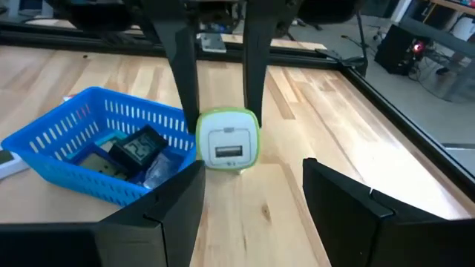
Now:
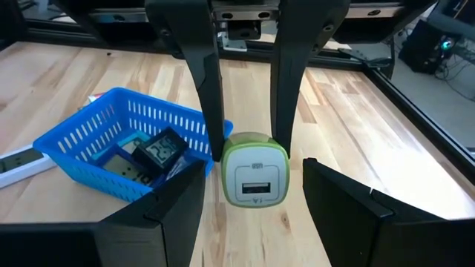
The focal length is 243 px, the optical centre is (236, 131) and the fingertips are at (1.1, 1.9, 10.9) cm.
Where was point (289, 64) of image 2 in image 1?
[257, 39]
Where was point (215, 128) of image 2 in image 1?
[190, 105]
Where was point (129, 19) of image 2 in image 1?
[102, 1]
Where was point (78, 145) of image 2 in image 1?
[51, 145]
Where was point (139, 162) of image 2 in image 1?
[116, 160]
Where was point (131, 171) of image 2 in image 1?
[108, 169]
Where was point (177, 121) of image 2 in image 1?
[156, 119]
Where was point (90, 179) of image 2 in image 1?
[64, 179]
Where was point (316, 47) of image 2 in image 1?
[282, 25]
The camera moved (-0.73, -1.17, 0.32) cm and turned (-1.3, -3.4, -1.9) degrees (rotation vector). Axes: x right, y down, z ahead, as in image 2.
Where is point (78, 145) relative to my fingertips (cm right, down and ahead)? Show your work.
Match in image 1: (51, 145)
Lens distortion: small
Corrected for the turn = (51, 145) rotated by (1.3, 3.4, 1.9) degrees = (73, 133)
Shift in y = 133 - 145 = -12 px
Pixels from centre = 133 - 131 = 2 px
Depth = (focal length * move down - pixels from centre * move ahead) / shift = (243 * (-1.17) - 2 * 0.32) / (-12) = (-284.31 - 0.64) / (-12) = -284.95 / (-12) = 23.7 cm
Right of the camera ~ -15.6 cm
Down from the camera ~ 1.4 cm
From the fingertips = (right, down, depth) - fingertips = (-15.6, 1.4, 23.7) - (1.1, 1.9, 10.9) = (-16.7, -0.5, 12.8) cm
Would the fingertips close on that exact spot? no
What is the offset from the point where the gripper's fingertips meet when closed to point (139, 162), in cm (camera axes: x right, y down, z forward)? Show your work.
Match in image 1: (116, 160)
Lens distortion: small
Corrected for the turn = (116, 160) rotated by (1.3, 3.4, 1.9) degrees = (133, 150)
Shift in y = 150 - 162 = -12 px
Pixels from centre = 150 - 131 = 19 px
Depth = (focal length * move down - pixels from centre * move ahead) / shift = (243 * (-1.17) - 19 * 0.32) / (-12) = (-284.31 - 6.08) / (-12) = -290.39 / (-12) = 24.2 cm
Right of the camera ~ -9.8 cm
Down from the camera ~ 3.2 cm
From the fingertips = (right, down, depth) - fingertips = (-9.8, 3.2, 24.2) - (1.1, 1.9, 10.9) = (-10.9, 1.3, 13.3) cm
Would the fingertips close on that exact spot? no
